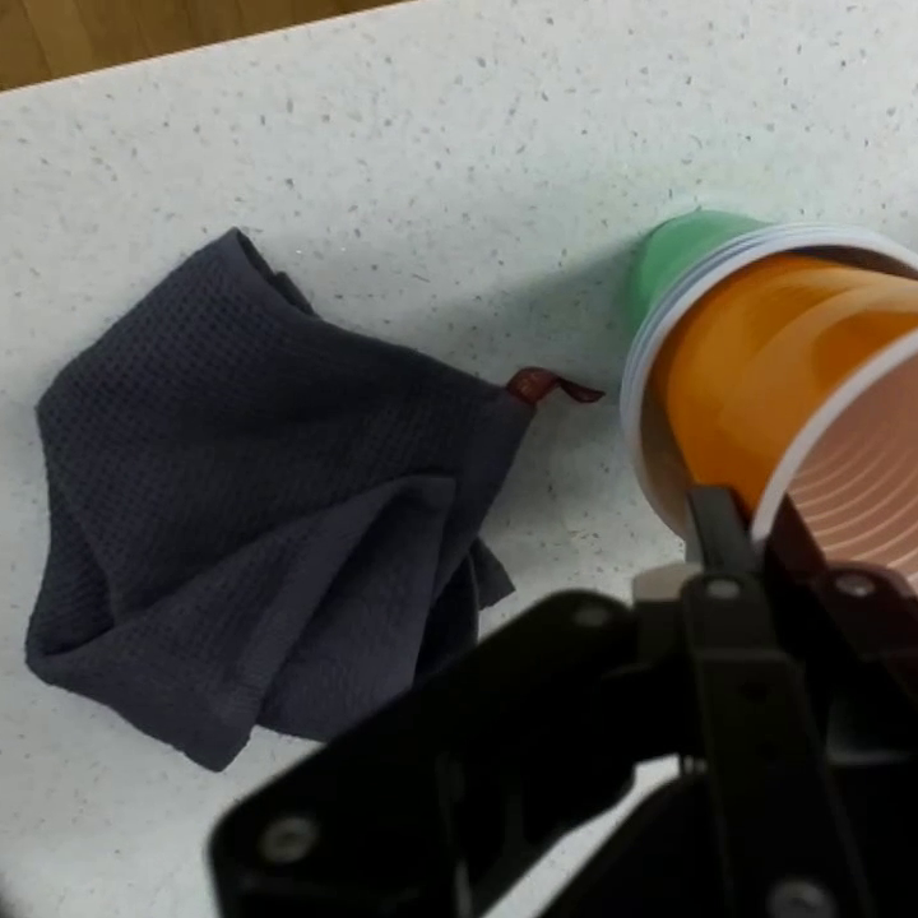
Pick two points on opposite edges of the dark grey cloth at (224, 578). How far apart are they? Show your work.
Real size ~ 17.6 cm
Edge pixels: (137, 726), (368, 338)
Apparent size = sqrt((368 - 137)**2 + (726 - 338)**2) = 452 px
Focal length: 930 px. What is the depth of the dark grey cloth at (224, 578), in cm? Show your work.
Depth = focal length * real size / apparent size = 930 * 17.6 / 452 = 36.2 cm
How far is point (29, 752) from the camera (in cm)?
41.9
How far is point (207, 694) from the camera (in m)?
0.349
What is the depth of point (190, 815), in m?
0.438
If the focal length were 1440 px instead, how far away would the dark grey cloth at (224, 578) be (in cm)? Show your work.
Depth = focal length * real size / apparent size = 1440 * 17.6 / 452 = 56.1 cm
